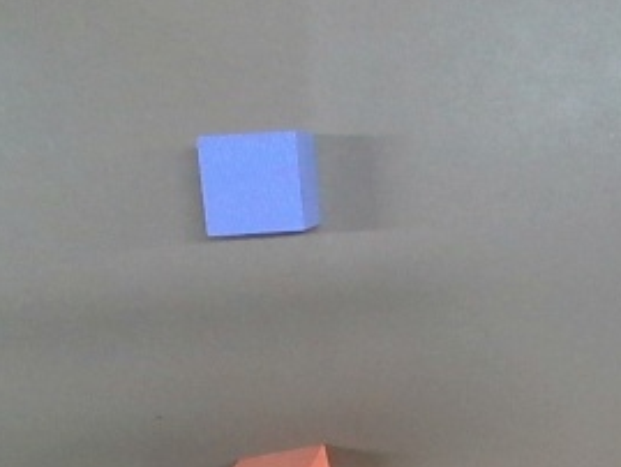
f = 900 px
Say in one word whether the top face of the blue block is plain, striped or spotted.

Plain

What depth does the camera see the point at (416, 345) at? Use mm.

I'd say 604 mm.

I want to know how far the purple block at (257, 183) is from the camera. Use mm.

The purple block at (257, 183) sits about 553 mm away.

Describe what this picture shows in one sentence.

A blue block sits on a plain grey surface, with part of a reddish-orange object visible at the bottom edge.

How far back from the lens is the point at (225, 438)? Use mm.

I'd estimate 637 mm.

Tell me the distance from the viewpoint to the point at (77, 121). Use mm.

I'd estimate 629 mm.

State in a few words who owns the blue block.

Can't tell from the photo.

